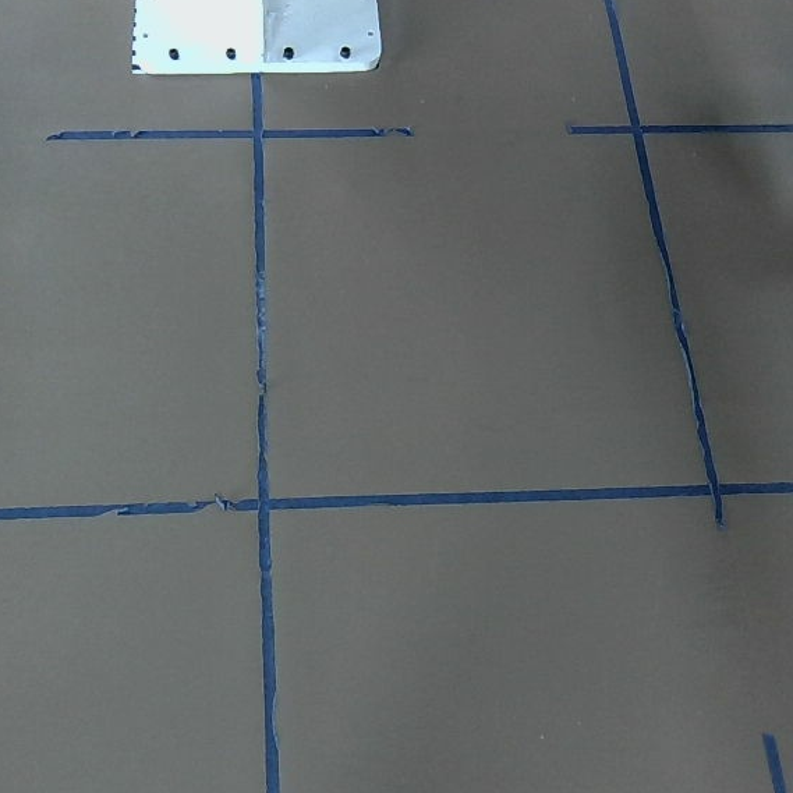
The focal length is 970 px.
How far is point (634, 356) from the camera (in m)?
0.92
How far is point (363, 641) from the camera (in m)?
0.79
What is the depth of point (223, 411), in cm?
87.3
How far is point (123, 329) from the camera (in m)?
0.89
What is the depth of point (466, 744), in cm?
76.0
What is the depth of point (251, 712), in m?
0.77
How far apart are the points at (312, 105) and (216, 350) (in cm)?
30.2
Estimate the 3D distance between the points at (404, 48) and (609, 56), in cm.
22.6
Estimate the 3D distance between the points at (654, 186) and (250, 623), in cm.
60.5
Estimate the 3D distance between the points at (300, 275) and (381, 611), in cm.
32.8
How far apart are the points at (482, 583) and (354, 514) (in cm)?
12.3
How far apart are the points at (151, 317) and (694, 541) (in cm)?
52.9
